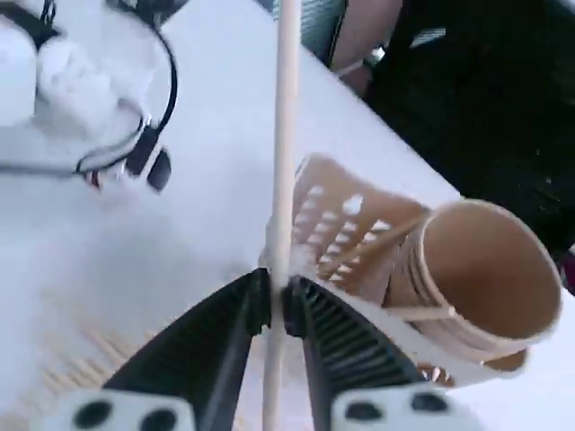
Operator: Which of the two, the spot at pixel (265, 41) or the spot at pixel (244, 387), is further from the camera?
A: the spot at pixel (265, 41)
B: the spot at pixel (244, 387)
Robot: A
Operator: Which lies at a shorter distance from the camera: the spot at pixel (131, 186) or the spot at pixel (22, 353)?
A: the spot at pixel (22, 353)
B: the spot at pixel (131, 186)
Robot: A
Operator: Guess how far the spot at pixel (201, 298) is from the lens.
A: 33 cm
B: 61 cm
Robot: A
